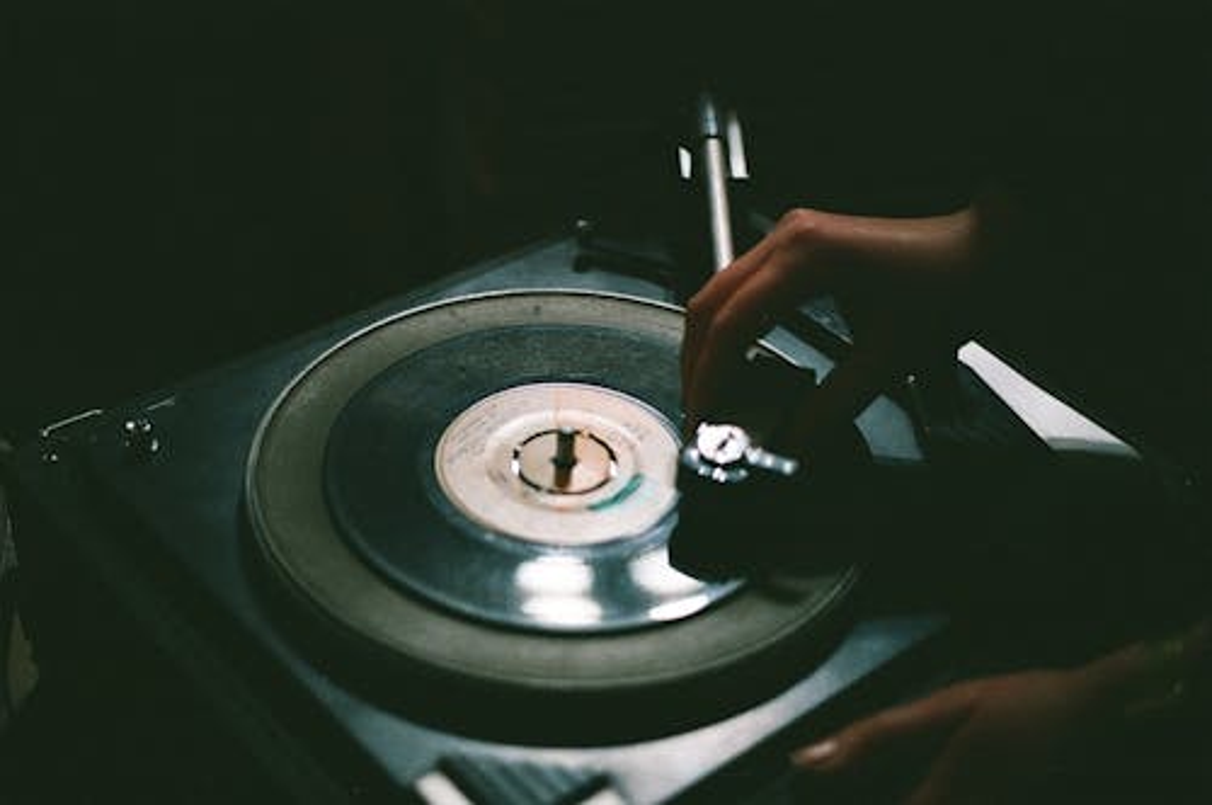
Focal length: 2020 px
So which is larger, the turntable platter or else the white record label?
turntable platter

